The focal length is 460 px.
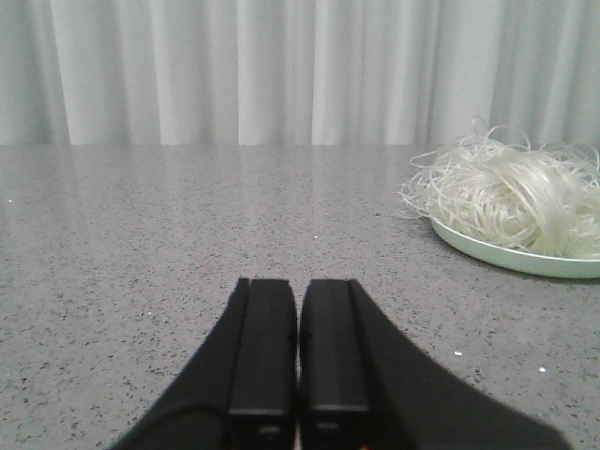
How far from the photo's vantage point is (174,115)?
0.78 metres

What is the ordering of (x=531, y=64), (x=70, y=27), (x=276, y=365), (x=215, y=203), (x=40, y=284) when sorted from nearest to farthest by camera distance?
(x=276, y=365)
(x=40, y=284)
(x=215, y=203)
(x=70, y=27)
(x=531, y=64)

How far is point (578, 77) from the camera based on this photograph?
781 mm

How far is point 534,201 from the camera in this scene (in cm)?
34.3

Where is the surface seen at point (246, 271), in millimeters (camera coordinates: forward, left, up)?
(357, 43, -52)

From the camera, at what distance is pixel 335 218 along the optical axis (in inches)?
18.27

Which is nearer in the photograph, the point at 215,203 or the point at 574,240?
the point at 574,240

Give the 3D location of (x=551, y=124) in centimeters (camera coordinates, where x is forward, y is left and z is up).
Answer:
(79.5, -43.0, 13.7)

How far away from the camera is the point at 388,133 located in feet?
2.62

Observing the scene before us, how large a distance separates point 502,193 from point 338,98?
0.46 meters

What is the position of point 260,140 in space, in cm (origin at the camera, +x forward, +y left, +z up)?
(79.7, 7.1, 11.1)

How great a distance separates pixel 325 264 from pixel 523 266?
0.485 feet

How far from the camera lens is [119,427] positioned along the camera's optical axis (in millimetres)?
213

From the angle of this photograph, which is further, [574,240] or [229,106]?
[229,106]

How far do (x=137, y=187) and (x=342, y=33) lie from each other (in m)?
0.41

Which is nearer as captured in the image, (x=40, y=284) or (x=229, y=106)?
(x=40, y=284)

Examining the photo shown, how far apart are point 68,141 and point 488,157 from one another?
0.69 meters

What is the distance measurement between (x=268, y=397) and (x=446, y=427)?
27mm

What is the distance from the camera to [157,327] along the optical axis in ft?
0.94

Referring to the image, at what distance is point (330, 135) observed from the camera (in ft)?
2.60

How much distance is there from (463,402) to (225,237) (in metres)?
0.36

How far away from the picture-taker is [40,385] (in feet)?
0.79

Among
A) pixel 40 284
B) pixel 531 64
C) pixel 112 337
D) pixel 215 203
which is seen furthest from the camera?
pixel 531 64
